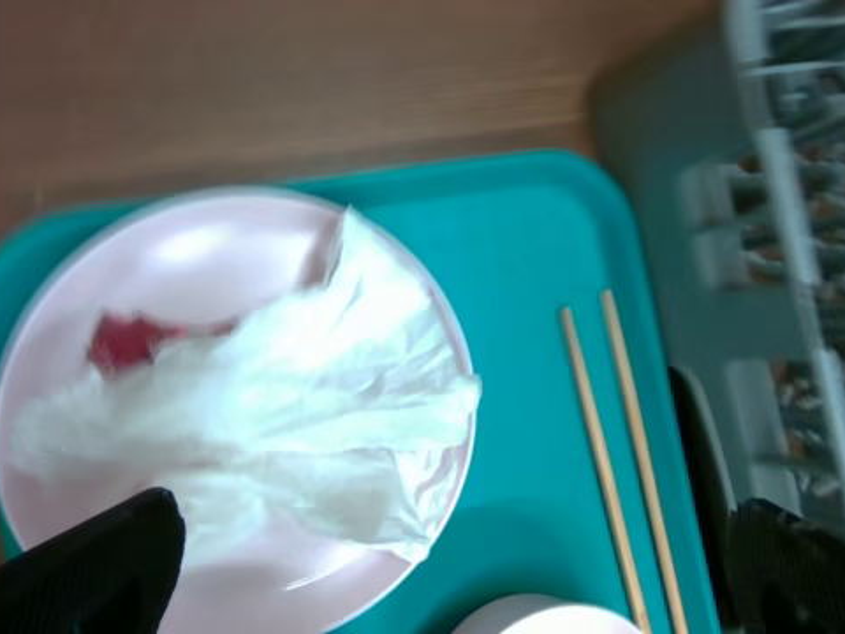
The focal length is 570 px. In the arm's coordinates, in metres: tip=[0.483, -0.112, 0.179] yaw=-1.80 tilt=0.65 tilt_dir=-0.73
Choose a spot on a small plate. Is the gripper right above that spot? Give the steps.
Small plate: at (187, 265)
Going straight down, the gripper lands at: (328, 433)
Error right in the picture ≈ -0.059 m
Error up in the picture ≈ 0.069 m
Picture right, in the arm's axes = (cos(yaw), sin(yaw)) = (cos(-1.80), sin(-1.80)) = (-0.227, -0.974)
Picture up, in the arm's axes = (-sin(yaw), cos(yaw)) = (0.974, -0.227)
Move = error right × picture right + error up × picture up = -0.059 × (-0.227, -0.974) + 0.069 × (0.974, -0.227) = (0.081, 0.042) m
Goal = tip + move = (0.483, -0.112) + (0.081, 0.042) = (0.564, -0.070) m
Distance to move = √(0.081² + 0.042²) = 0.091 m
Lined up (within 0.02 m)? 0.091 ≥ 0.02, so no
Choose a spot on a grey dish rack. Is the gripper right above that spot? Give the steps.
Grey dish rack: at (805, 134)
Going straight down, the gripper lands at: (328, 433)
Error right in the picture ≈ 0.287 m
Error up in the picture ≈ 0.177 m
Picture right, in the arm's axes = (cos(yaw), sin(yaw)) = (cos(-1.80), sin(-1.80)) = (-0.227, -0.974)
Picture up, in the arm's axes = (-sin(yaw), cos(yaw)) = (0.974, -0.227)
Move = error right × picture right + error up × picture up = 0.287 × (-0.227, -0.974) + 0.177 × (0.974, -0.227) = (0.107, -0.320) m
Goal = tip + move = (0.483, -0.112) + (0.107, -0.320) = (0.590, -0.432) m
Distance to move = √(0.107² + (-0.320)²) = 0.337 m
Lined up (within 0.02 m)? 0.337 ≥ 0.02, so no
